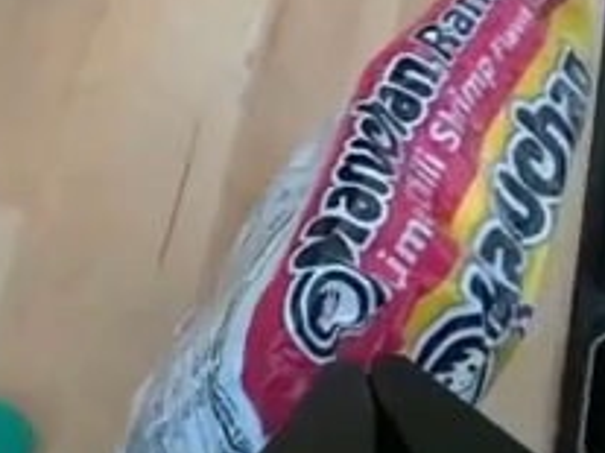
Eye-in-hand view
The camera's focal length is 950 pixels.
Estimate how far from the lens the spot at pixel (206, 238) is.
22.9 cm
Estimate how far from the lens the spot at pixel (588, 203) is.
32.8 cm
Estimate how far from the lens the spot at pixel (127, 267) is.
21.5 cm
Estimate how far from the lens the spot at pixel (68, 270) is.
20.6 cm
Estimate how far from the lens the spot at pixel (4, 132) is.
20.0 cm
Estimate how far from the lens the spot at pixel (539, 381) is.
30.1 cm
